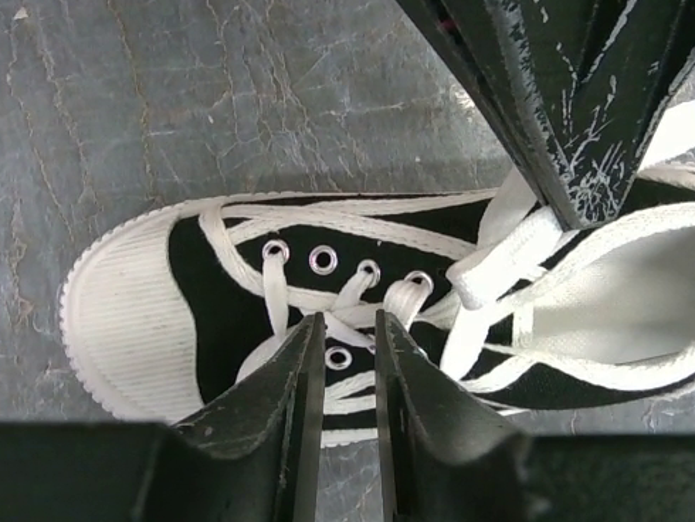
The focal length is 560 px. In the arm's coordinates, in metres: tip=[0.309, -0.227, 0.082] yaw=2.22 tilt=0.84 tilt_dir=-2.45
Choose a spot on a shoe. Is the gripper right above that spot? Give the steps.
Shoe: at (541, 315)
Where the gripper would land: (352, 318)
Gap right in the picture ≈ 0.062 m
Gap up in the picture ≈ -0.002 m
Picture right, in the arm's axes = (cos(yaw), sin(yaw)) = (cos(2.22), sin(2.22)) = (-0.605, 0.797)
Picture up, in the arm's axes = (-sin(yaw), cos(yaw)) = (-0.797, -0.605)
Move = gap right * picture right + gap up * picture up = 0.062 * (-0.605, 0.797) + (-0.002) * (-0.797, -0.605) = (-0.036, 0.051) m
Goal = tip + move = (0.309, -0.227) + (-0.036, 0.051) = (0.273, -0.176) m
Length of the move = sqrt((-0.036)^2 + 0.051^2) = 0.062 m
Lined up (within 0.02 m)? 0.062 >= 0.02, so no
